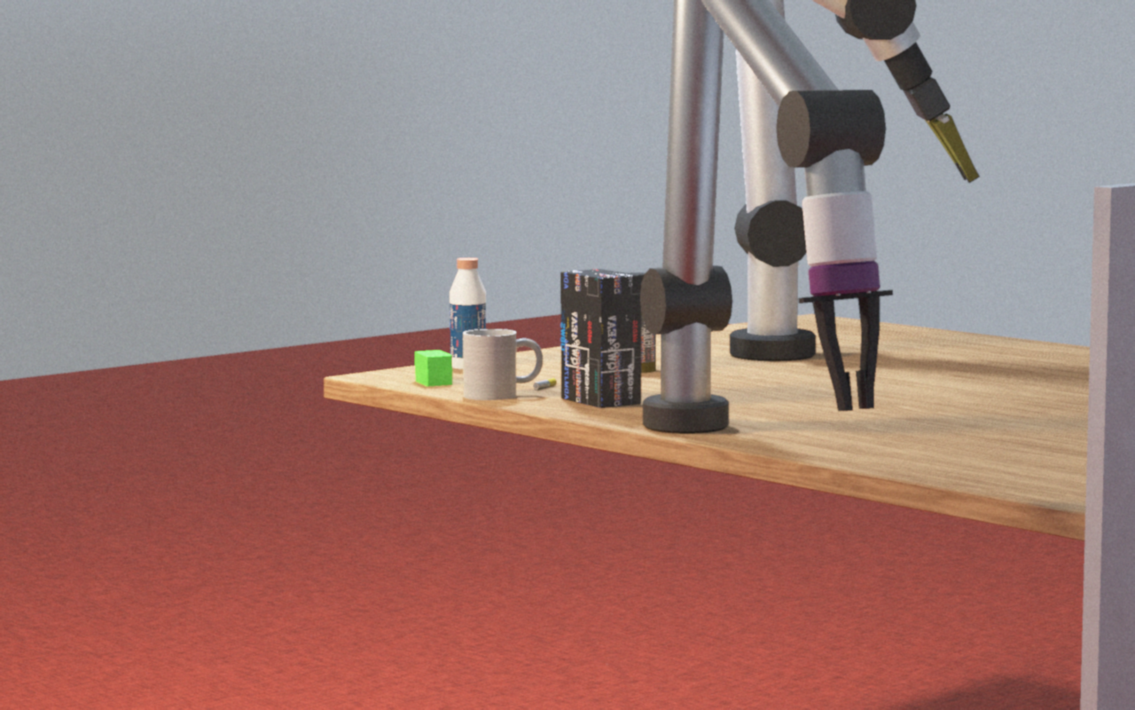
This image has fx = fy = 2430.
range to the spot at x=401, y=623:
4.78 m
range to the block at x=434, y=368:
3.31 m
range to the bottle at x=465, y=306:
3.46 m
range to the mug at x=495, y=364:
3.19 m
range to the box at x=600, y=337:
3.11 m
